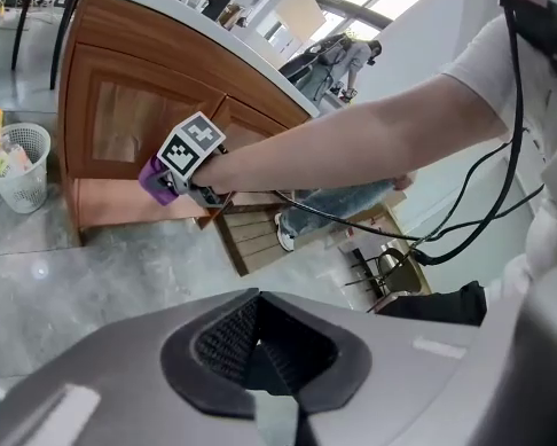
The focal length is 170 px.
What is the distance between the camera and the point at <217, 153> in cm? Round it. Say it as you would aloud. -> twenty-five centimetres
How far into the scene is the point at <196, 130>, counting from the camera in cm? Round it. Say it as you would aloud. -> twenty-one centimetres
The point at <218, 98> and the point at <373, 284>: distance in cm? Round it. Say it as you would aloud. -> two hundred eighty-nine centimetres
depth of the point at <218, 98>
In cm, please. Round it. Say it as you would aloud. -> thirty centimetres
Work out how far the point at <243, 47> is from the point at <217, 153>. In cm, please. Round it. Say it as you would aloud. -> twenty-two centimetres
between the point at <373, 284> and the point at <116, 237> which is further from camera -> the point at <373, 284>
How far off is the point at <243, 47> from whoever took this picture in cm? Round it. Say it as you would aloud. -> twenty-two centimetres
Estimate the distance from the camera to the point at <182, 202>. In cm, please. Round it. Say it as you would aloud. -> seventy-six centimetres
